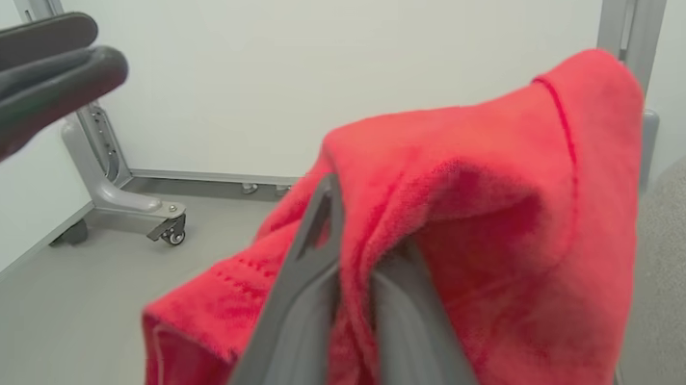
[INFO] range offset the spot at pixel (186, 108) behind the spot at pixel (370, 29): 20.4 centimeters
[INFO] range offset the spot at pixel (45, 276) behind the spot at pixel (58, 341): 15.7 centimeters
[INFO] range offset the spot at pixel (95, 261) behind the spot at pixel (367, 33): 19.3 centimeters
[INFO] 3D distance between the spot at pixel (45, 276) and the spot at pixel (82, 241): 11.8 centimeters
